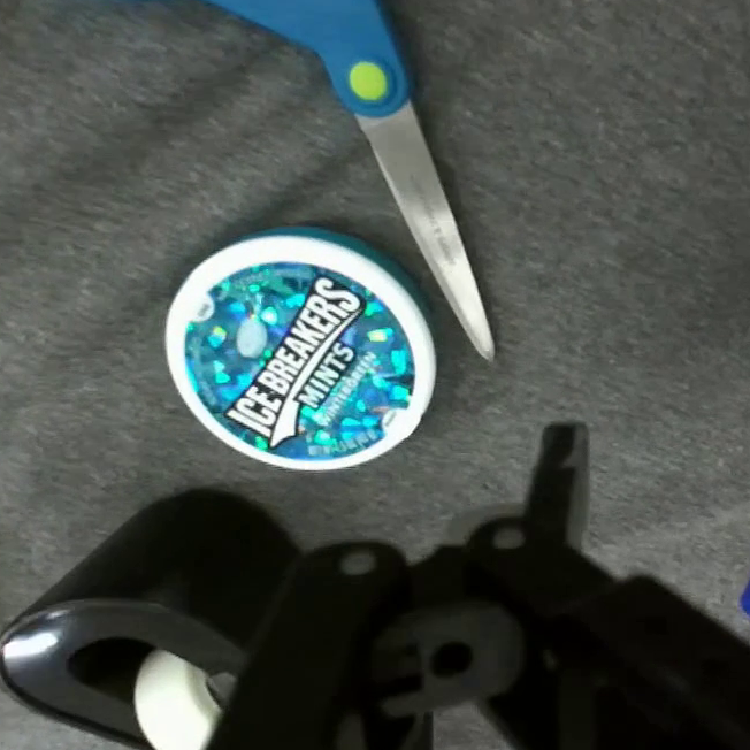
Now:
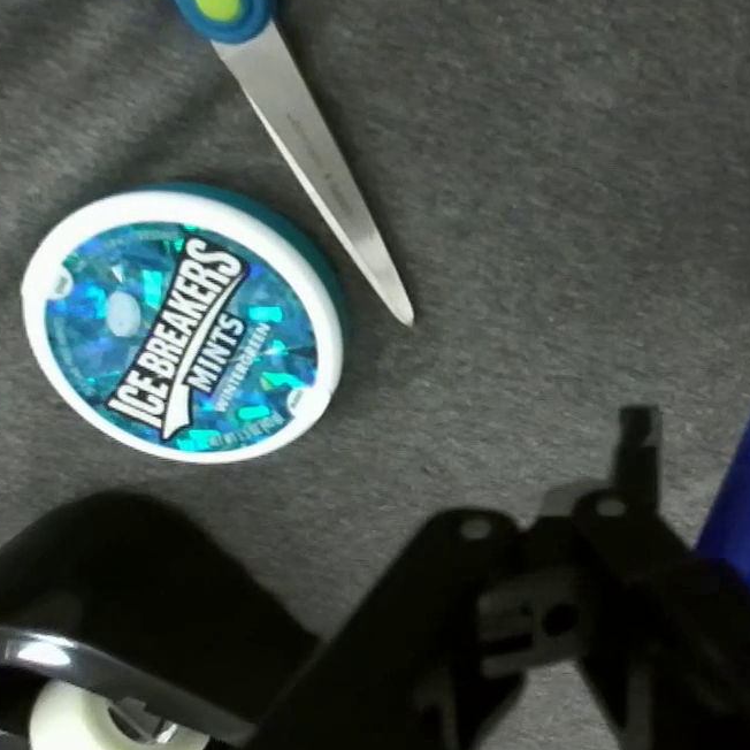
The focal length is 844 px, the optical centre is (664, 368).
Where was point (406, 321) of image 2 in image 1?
[487, 356]
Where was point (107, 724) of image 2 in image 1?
[205, 696]
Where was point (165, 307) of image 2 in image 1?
[288, 334]
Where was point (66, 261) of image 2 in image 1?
[211, 291]
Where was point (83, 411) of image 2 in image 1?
[204, 418]
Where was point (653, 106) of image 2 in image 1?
[718, 189]
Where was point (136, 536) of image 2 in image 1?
[229, 530]
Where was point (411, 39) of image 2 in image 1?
[520, 122]
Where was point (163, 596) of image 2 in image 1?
[253, 585]
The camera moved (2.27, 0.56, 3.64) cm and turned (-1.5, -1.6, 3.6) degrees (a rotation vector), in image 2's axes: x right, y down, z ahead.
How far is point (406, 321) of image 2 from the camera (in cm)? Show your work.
Same point in image 1: (487, 356)
Lens distortion: small
Corrected for the turn = (487, 356) rotated by (1.5, 1.6, -3.6) degrees = (510, 344)
Shift in x = 510 - 406 = 104 px
Pixels from centre = 510 - 664 = -154 px
Depth = (focal length * move right - pixels from centre * move ahead) / shift = (844 * 2.27 - (-154) * 3.64) / 104 = (1915.88 - (-560.56)) / 104 = 2476.44 / 104 = 23.8 cm
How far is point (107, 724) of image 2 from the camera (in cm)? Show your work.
Same point in image 1: (205, 696)
Lens distortion: small
Corrected for the turn = (205, 696) rotated by (1.5, 1.6, -3.6) degrees = (260, 693)
Shift in x = 260 - 107 = 153 px
Pixels from centre = 260 - 664 = -404 px
Depth = (focal length * move right - pixels from centre * move ahead) / shift = (844 * 2.27 - (-404) * 3.64) / 153 = (1915.88 - (-1470.56)) / 153 = 3386.44 / 153 = 22.1 cm
